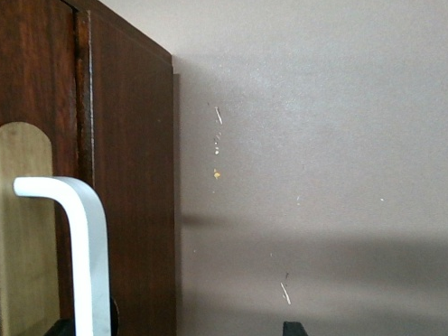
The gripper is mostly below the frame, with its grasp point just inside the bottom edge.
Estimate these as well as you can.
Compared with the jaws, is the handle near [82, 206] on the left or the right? Left
